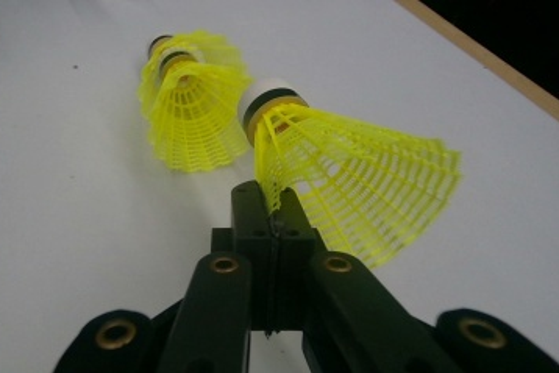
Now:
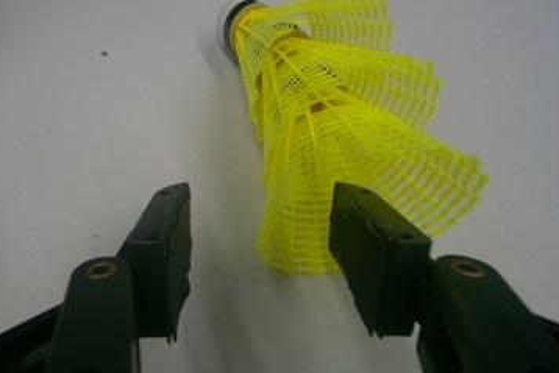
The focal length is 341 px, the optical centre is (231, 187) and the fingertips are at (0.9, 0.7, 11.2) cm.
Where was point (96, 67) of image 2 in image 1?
[69, 77]
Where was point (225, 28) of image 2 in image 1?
[148, 53]
